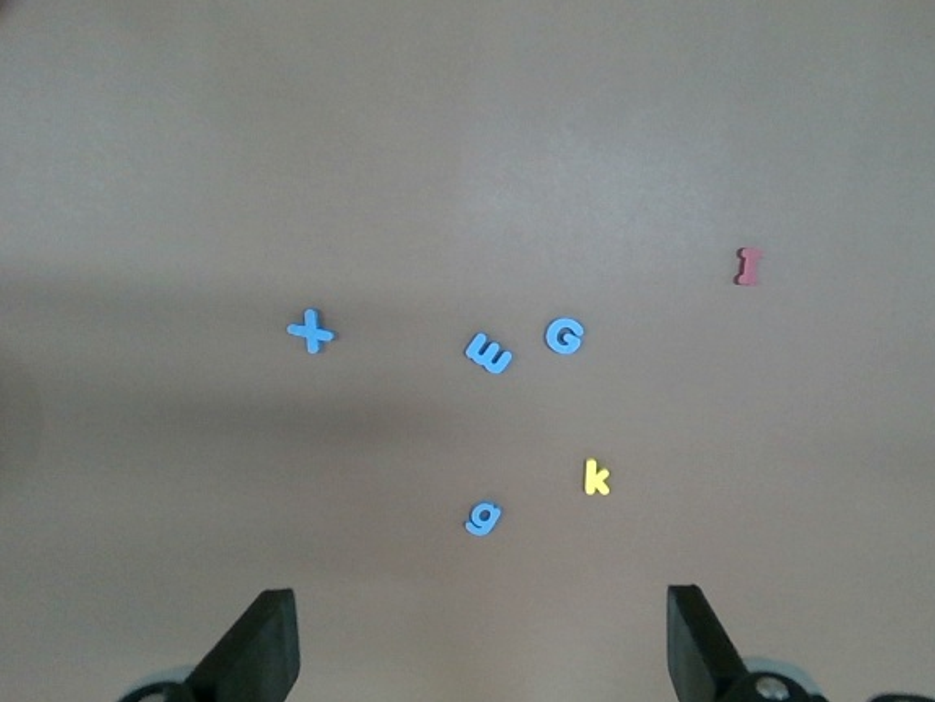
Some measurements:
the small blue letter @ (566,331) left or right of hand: Right
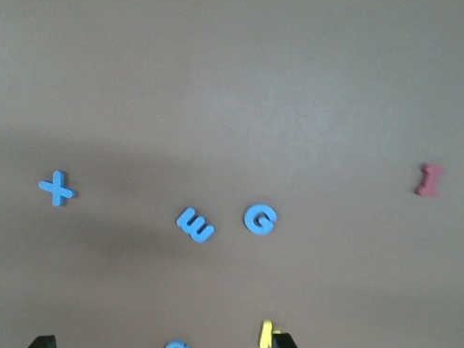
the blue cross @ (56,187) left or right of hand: Left
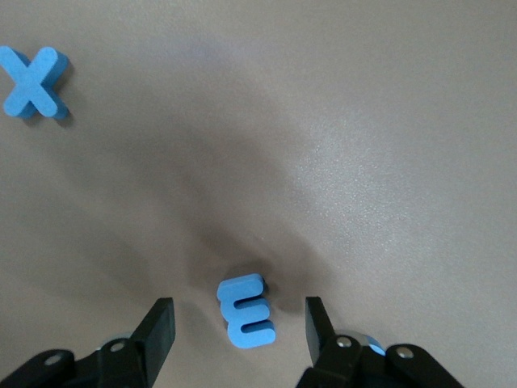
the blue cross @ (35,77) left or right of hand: Left
